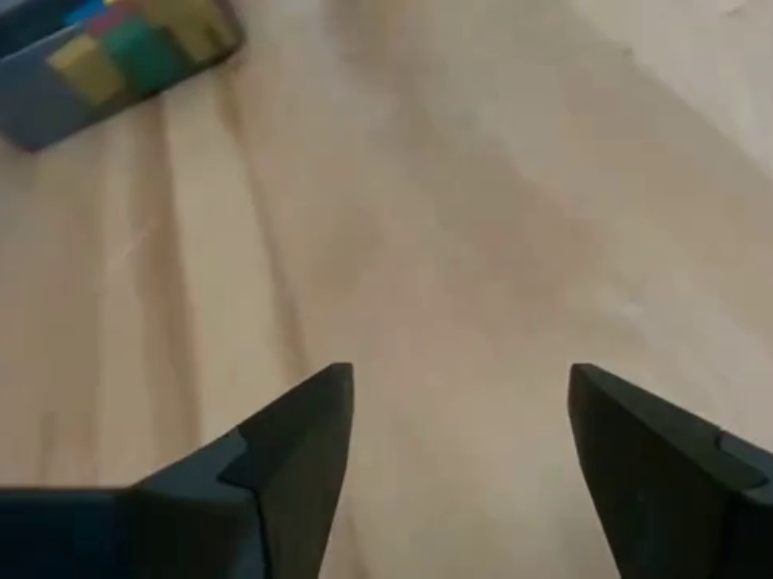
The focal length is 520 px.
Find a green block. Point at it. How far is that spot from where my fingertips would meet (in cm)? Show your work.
Where the fingertips would meet: pixel (461, 381), depth ≈ 10.9 cm
Green block: pixel (139, 45), depth ≈ 32.7 cm
Ahead = object depth - fingertip depth = 32.7 - 10.9 = 21.8 cm
Right of the fingertips ≈ -18.1 cm
Down from the fingertips ≈ -17.4 cm
Total distance = sqrt(ahead^2 + right^2 + down^2) = sqrt(21.8^2 + (-18.1)^2 + (-17.4)^2) = 33.3 cm
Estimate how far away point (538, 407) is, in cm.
17.1
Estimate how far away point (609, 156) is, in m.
0.22
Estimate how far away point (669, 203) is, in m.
0.20
